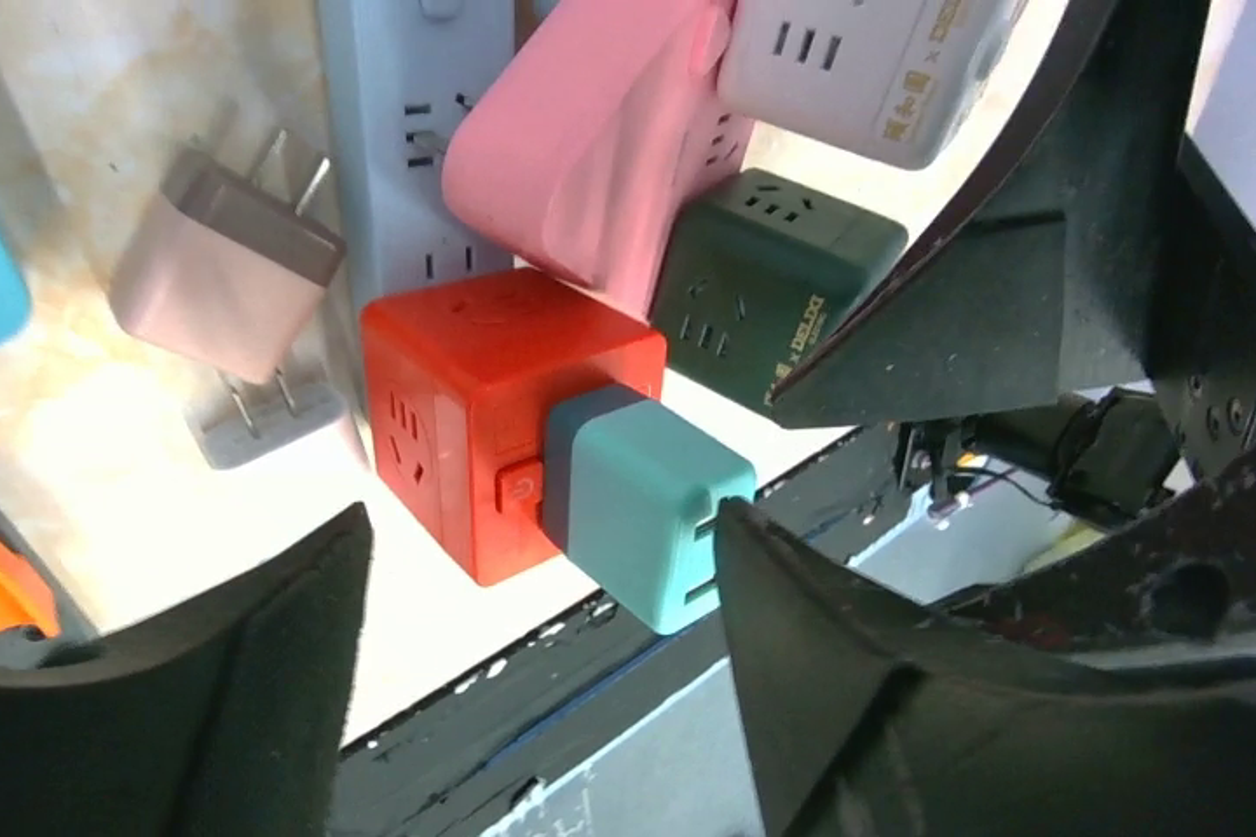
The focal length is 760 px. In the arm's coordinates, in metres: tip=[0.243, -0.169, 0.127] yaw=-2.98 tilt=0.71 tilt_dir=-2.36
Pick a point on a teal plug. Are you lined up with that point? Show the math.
Teal plug: at (648, 510)
Spot straight below the gripper: (460, 444)
Offset right in the picture ≈ 0.020 m
Offset up in the picture ≈ -0.002 m
Picture right, in the arm's axes = (cos(yaw), sin(yaw)) = (cos(-2.98), sin(-2.98)) = (-0.987, -0.161)
Picture up, in the arm's axes = (-sin(yaw), cos(yaw)) = (0.161, -0.987)
Move = offset right × picture right + offset up × picture up = 0.020 × (-0.987, -0.161) + (-0.002) × (0.161, -0.987) = (-0.020, -0.001) m
Goal = tip + move = (0.243, -0.169) + (-0.020, -0.001) = (0.223, -0.170) m
Distance to move = √((-0.020)² + (-0.001)²) = 0.02002 m
Lined up (within 0.02 m)? 0.02002 ≥ 0.02, so no
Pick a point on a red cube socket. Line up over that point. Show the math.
Red cube socket: at (494, 401)
Spot straight below the gripper: (460, 444)
Offset right in the picture ≈ 0.005 m
Offset up in the picture ≈ 0.012 m
Picture right, in the arm's axes = (cos(yaw), sin(yaw)) = (cos(-2.98), sin(-2.98)) = (-0.987, -0.161)
Picture up, in the arm's axes = (-sin(yaw), cos(yaw)) = (0.161, -0.987)
Move = offset right × picture right + offset up × picture up = 0.005 × (-0.987, -0.161) + 0.012 × (0.161, -0.987) = (-0.003, -0.013) m
Goal = tip + move = (0.243, -0.169) + (-0.003, -0.013) = (0.240, -0.182) m
Distance to move = √((-0.003)² + (-0.013)²) = 0.013 m
Lined up to begin with (within 0.02 m)? 0.013 < 0.02, so yes
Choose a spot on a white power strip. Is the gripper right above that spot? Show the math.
White power strip: at (396, 142)
Spot straight below the gripper: (460, 444)
Offset right in the picture ≈ 0.012 m (as if seen from straight overhead; perspective puts the point's pixel left of the landing spot)
Offset up in the picture ≈ 0.061 m
Picture right, in the arm's axes = (cos(yaw), sin(yaw)) = (cos(-2.98), sin(-2.98)) = (-0.987, -0.161)
Picture up, in the arm's axes = (-sin(yaw), cos(yaw)) = (0.161, -0.987)
Move = offset right × picture right + offset up × picture up = 0.012 × (-0.987, -0.161) + 0.061 × (0.161, -0.987) = (-0.002, -0.062) m
Goal = tip + move = (0.243, -0.169) + (-0.002, -0.062) = (0.241, -0.231) m
Distance to move = √((-0.002)² + (-0.062)²) = 0.062 m
Lined up (within 0.02 m)? 0.062 ≥ 0.02, so no
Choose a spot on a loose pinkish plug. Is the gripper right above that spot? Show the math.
Loose pinkish plug: at (232, 262)
Spot straight below the gripper: (460, 444)
Offset right in the picture ≈ -0.032 m
Offset up in the picture ≈ 0.037 m
Picture right, in the arm's axes = (cos(yaw), sin(yaw)) = (cos(-2.98), sin(-2.98)) = (-0.987, -0.161)
Picture up, in the arm's axes = (-sin(yaw), cos(yaw)) = (0.161, -0.987)
Move = offset right × picture right + offset up × picture up = -0.032 × (-0.987, -0.161) + 0.037 × (0.161, -0.987) = (0.038, -0.031) m
Goal = tip + move = (0.243, -0.169) + (0.038, -0.031) = (0.281, -0.200) m
Distance to move = √(0.038² + (-0.031)²) = 0.049 m
Lined up (within 0.02 m)? 0.049 ≥ 0.02, so no
